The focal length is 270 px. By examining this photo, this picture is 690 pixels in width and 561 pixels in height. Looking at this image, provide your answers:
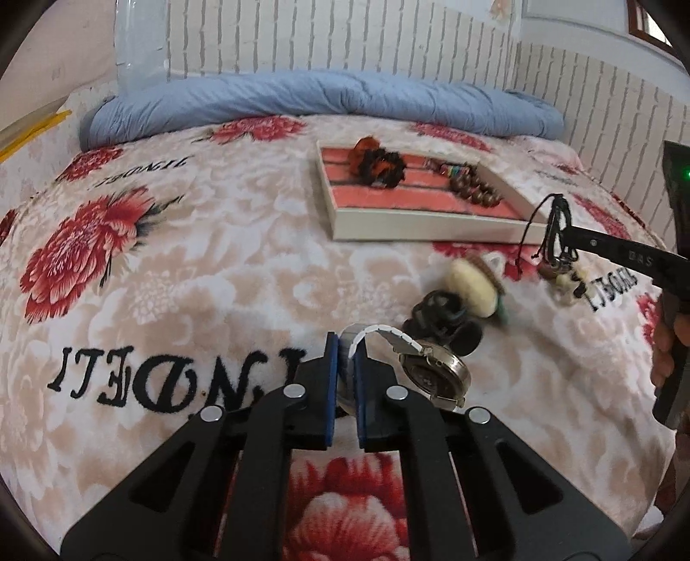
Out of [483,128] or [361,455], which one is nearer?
[361,455]

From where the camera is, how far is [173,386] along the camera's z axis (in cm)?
13.8

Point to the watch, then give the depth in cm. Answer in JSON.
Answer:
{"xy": [434, 371], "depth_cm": 11.5}

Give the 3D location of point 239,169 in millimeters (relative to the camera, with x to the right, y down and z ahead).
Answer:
(-164, -165, 373)

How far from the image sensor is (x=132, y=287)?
7.41 inches

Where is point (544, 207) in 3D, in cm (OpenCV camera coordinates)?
(40.4, -13.6, 41.4)

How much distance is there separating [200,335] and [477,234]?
0.961 ft

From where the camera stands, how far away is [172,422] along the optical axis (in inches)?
4.68

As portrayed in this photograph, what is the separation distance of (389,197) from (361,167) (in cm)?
5.7

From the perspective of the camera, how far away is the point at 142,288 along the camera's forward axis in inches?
7.48

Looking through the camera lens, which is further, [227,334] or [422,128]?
[422,128]

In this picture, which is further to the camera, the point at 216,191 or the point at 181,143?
the point at 181,143

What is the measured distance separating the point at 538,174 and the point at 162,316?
0.89 metres

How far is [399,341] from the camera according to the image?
0.12 meters

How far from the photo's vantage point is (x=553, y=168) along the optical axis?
72.8cm

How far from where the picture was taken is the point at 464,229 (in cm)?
26.9

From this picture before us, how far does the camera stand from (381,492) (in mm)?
108

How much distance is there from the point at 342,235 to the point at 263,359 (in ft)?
0.46
